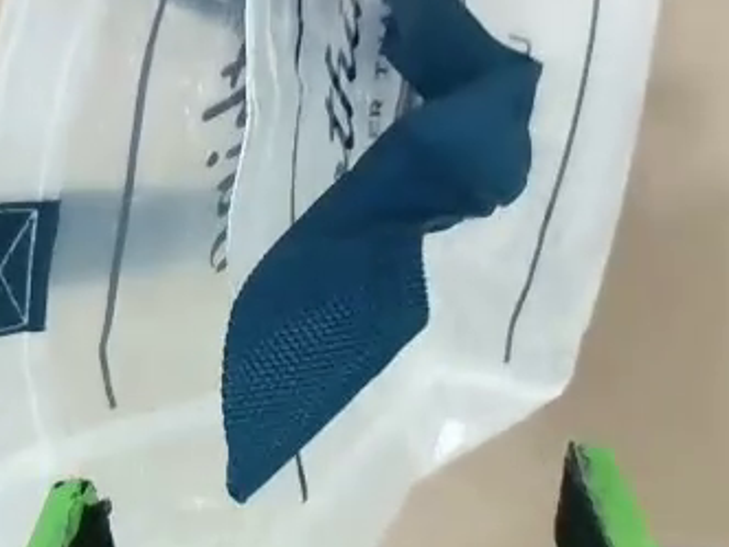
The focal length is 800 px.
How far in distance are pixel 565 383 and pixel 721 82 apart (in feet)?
0.570

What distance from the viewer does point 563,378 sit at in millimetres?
394

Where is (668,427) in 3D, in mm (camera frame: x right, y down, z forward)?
(157, 77, 382)

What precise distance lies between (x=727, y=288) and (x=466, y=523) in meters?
0.185

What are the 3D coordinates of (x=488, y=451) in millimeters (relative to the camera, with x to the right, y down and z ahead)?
(67, 93, 409)

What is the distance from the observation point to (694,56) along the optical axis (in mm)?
373

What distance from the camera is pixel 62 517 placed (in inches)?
4.51

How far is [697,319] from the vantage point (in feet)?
1.236

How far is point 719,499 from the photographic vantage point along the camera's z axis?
374 mm

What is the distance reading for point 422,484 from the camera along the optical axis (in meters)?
0.418

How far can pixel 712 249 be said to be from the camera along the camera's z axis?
0.373 meters

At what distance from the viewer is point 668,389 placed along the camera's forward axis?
382 millimetres

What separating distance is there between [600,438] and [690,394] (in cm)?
5.2
